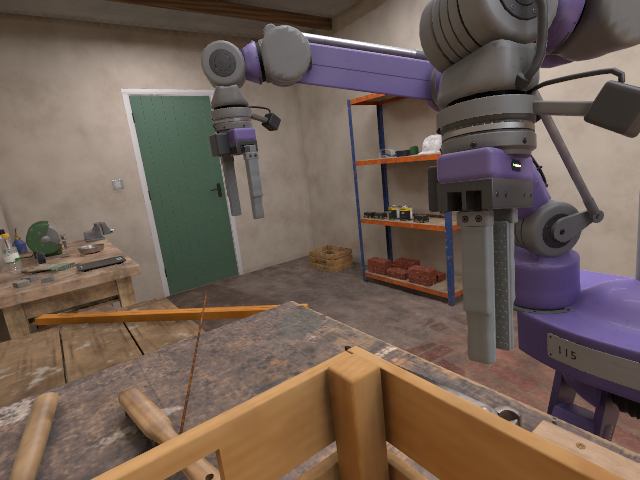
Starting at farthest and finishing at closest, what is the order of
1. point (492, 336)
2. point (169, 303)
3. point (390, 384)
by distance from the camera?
point (169, 303)
point (492, 336)
point (390, 384)

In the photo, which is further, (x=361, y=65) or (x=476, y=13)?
(x=361, y=65)

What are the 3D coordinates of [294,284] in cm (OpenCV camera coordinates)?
(-26.1, 45.5, 381.1)

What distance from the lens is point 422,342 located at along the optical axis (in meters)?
2.401

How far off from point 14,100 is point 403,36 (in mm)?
3234

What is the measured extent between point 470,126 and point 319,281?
3601 mm

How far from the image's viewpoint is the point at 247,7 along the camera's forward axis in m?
3.271

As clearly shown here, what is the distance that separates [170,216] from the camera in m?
3.833

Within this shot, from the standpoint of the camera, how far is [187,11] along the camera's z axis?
3028 millimetres

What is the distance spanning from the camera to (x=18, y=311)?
1656 millimetres

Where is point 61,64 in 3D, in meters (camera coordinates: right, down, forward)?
(-2.189, -1.486, 3.157)

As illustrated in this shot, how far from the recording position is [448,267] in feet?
9.278

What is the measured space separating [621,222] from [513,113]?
2.616 m

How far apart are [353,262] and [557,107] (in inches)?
162.97

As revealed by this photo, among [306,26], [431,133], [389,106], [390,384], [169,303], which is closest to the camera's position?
[390,384]

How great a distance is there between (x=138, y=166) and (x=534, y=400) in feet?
11.890

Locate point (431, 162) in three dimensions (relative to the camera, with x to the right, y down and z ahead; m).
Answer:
(0.963, -0.670, 3.221)

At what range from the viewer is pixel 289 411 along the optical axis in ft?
0.714

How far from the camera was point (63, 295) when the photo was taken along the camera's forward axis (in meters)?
1.769

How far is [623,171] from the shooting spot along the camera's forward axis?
2.181m

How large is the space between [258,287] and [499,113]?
12.224ft

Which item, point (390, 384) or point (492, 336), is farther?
point (492, 336)
